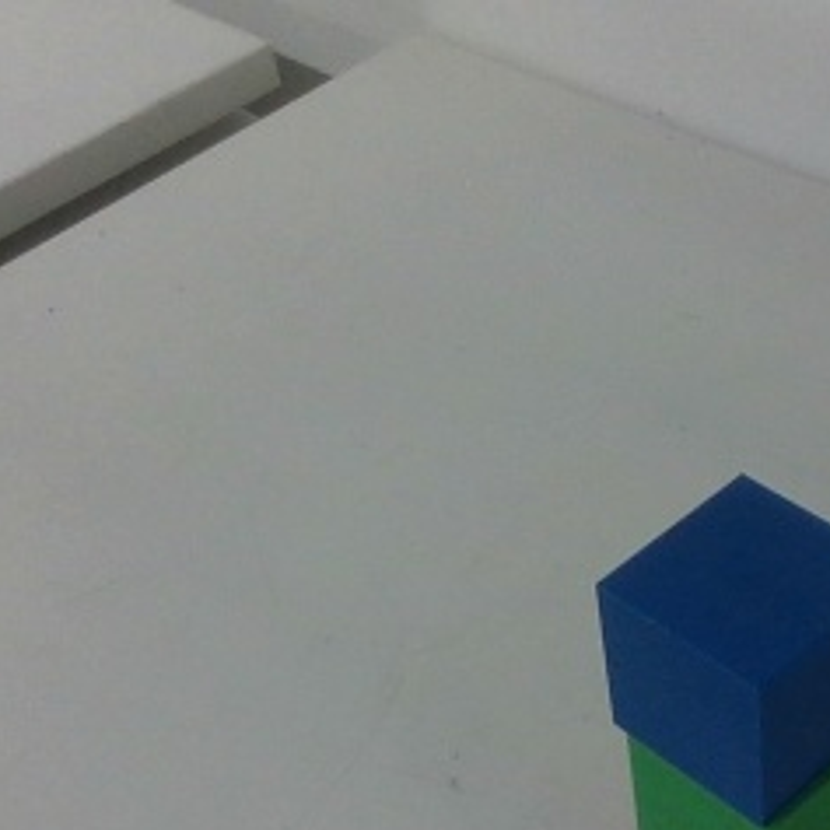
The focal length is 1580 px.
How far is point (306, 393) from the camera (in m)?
0.650
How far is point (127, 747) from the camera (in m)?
0.538
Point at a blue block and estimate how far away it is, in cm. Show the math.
Pixel: (751, 611)
Edges: (667, 757), (828, 527)
Span in pixels = sqrt((828 - 667)**2 + (757 - 527)**2) = 281 px
True span ~ 6.5 cm
Distance from the camera = focal length * true span / span in pixels = 1580 * 6.5 / 281 = 36.5 cm
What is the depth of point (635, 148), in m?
0.752
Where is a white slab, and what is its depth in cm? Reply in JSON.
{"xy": [82, 635], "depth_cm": 57.4}
